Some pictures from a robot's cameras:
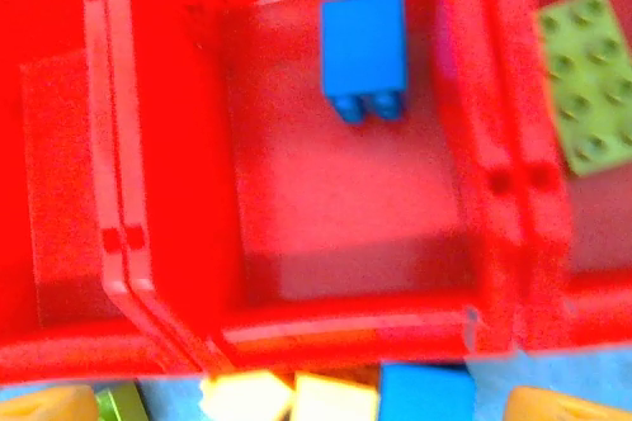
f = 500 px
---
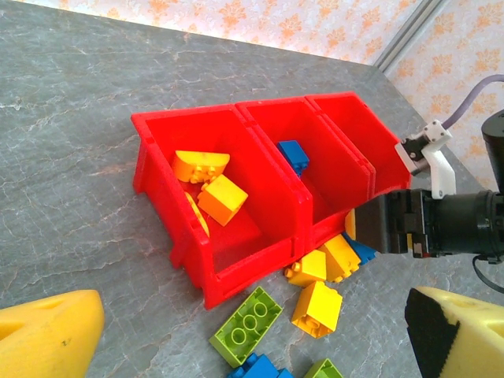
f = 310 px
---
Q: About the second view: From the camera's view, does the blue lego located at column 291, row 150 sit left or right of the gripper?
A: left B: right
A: B
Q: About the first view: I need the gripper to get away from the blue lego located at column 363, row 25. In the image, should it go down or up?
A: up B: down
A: B
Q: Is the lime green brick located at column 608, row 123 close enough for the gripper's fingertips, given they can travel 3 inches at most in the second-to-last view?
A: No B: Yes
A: A
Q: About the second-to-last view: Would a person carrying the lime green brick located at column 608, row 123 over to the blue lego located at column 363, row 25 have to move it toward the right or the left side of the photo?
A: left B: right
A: A
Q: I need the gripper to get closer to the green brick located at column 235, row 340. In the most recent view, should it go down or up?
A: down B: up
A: A
